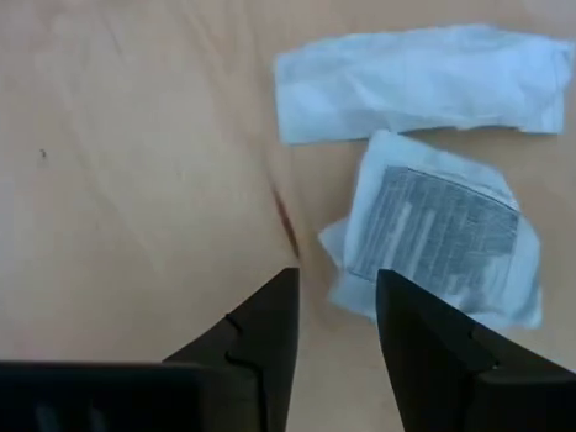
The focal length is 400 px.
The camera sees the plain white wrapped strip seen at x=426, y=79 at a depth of 0.123 m.
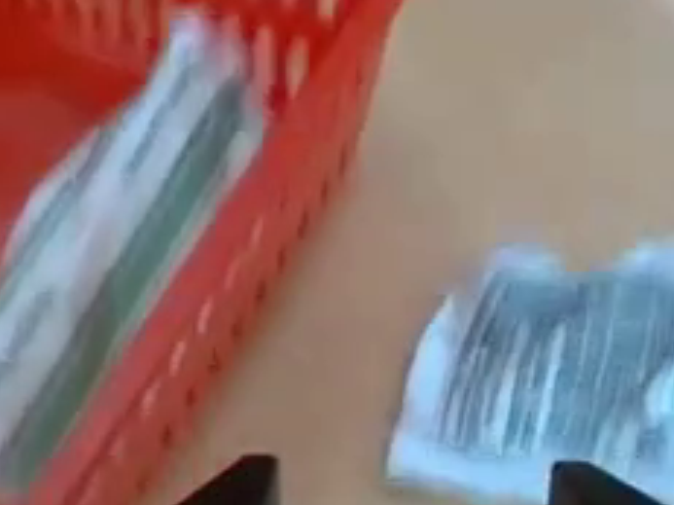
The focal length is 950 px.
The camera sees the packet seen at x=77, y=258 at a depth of 0.153 m.
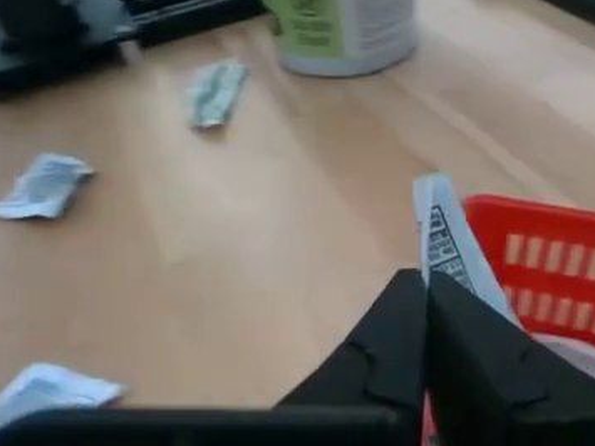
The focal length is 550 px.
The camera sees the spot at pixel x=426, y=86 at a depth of 0.365 m.
